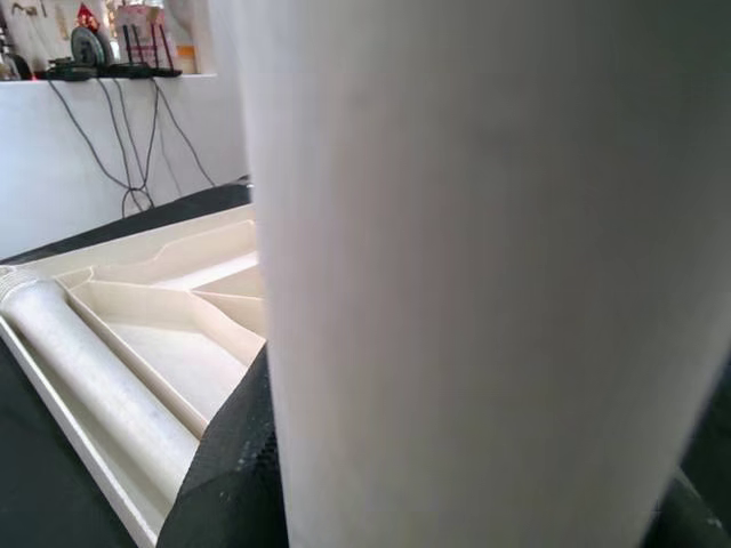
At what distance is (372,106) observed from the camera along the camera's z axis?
4.8cm

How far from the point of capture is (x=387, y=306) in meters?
0.054

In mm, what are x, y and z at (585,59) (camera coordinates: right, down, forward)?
(20, -20, 43)

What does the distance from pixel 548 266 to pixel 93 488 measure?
21.1 centimetres

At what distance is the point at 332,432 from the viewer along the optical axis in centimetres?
6.2

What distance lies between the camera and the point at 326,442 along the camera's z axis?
63 millimetres

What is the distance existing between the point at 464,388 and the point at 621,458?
0.081 ft

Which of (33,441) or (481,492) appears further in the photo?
(33,441)

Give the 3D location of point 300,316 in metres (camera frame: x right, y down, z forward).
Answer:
(-0.008, 0.006, 0.060)

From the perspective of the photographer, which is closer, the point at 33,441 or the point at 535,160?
the point at 535,160

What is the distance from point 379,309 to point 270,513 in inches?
1.24

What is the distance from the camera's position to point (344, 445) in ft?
0.204

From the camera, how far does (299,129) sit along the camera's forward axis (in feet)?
0.171

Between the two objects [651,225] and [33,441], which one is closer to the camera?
[651,225]

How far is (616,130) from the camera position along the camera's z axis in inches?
1.78

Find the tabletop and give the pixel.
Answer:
(150, 343)

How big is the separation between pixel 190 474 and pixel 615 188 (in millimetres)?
62

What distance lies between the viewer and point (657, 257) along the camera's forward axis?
5.0 centimetres
